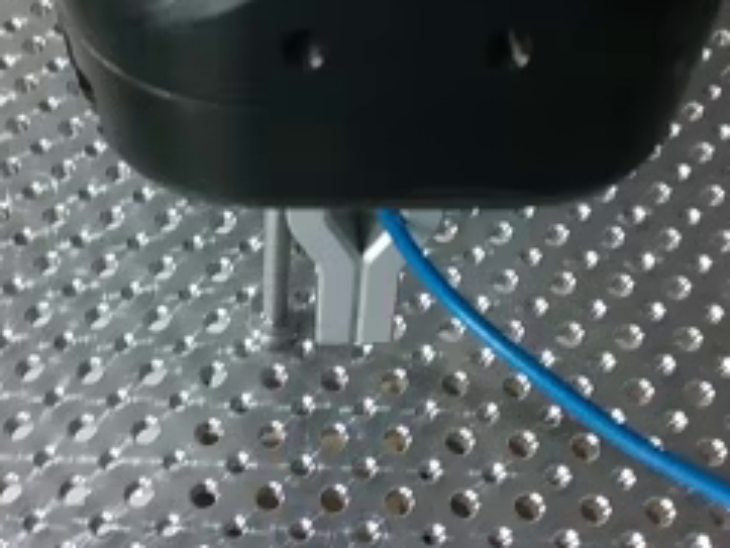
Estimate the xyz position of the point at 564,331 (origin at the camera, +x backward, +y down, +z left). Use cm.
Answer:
(-32.4, 2.0, -6.8)

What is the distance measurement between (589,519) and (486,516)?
1.31 inches

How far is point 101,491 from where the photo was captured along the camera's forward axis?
278 millimetres

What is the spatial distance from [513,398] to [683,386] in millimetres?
57

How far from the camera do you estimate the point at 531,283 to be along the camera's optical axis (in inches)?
12.97

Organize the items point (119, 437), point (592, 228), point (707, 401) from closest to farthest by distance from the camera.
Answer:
point (119, 437)
point (707, 401)
point (592, 228)

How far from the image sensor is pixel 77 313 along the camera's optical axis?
1.002ft

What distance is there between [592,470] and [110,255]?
0.18 m

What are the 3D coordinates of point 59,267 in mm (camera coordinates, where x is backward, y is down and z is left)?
(-314, -2, 107)

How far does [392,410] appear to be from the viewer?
0.30m

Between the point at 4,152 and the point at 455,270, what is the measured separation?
17.2 cm

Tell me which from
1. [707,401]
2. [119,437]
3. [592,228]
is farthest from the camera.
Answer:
[592,228]

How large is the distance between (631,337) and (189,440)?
0.502 ft

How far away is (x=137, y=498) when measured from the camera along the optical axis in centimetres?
27.9

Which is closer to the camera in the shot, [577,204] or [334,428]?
[334,428]

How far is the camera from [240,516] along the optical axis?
279 millimetres

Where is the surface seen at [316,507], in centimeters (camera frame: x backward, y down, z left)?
(-28.3, 7.2, 1.5)

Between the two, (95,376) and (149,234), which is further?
(149,234)

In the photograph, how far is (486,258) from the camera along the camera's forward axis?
332 mm

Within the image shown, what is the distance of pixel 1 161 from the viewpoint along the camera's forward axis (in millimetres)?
332

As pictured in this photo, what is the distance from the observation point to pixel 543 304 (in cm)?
32.7

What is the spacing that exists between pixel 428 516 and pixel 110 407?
0.11 m

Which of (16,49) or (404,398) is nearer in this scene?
(404,398)
